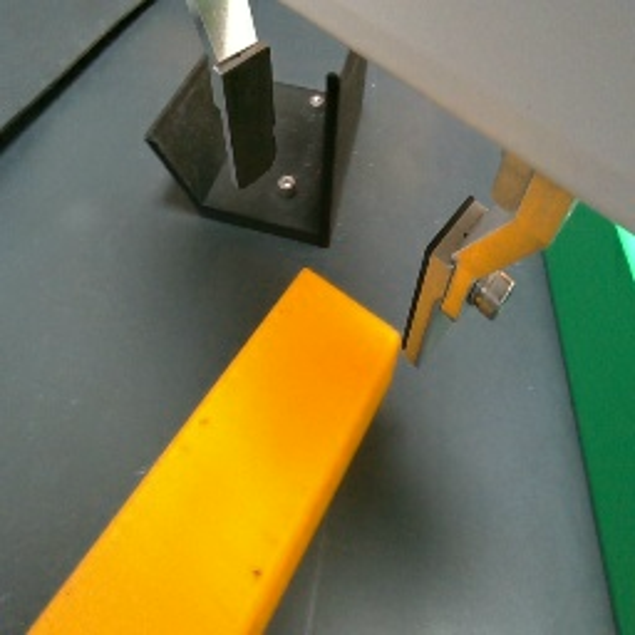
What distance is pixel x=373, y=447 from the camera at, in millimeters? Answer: About 166 millimetres.
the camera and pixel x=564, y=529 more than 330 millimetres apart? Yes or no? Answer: No.
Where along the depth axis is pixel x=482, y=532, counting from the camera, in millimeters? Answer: Estimated at 150 millimetres.
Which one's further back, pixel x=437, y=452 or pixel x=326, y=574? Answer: Pixel x=437, y=452 is more distant.
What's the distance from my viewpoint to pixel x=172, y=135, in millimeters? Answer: 218 millimetres or so.
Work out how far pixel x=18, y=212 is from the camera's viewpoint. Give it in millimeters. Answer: About 230 millimetres.
